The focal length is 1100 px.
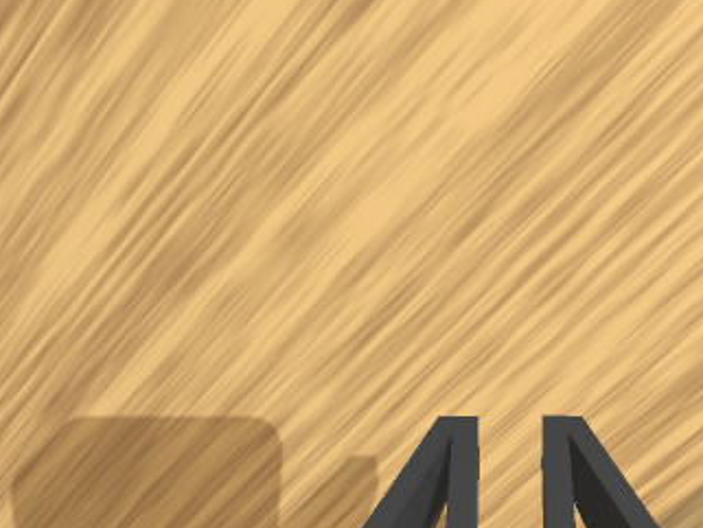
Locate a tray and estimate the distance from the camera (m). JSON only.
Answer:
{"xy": [469, 97], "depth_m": 0.134}

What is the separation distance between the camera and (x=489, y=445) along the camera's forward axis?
0.168m

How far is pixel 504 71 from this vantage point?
0.432 feet

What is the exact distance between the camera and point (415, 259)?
0.490 feet

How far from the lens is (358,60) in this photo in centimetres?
13.4
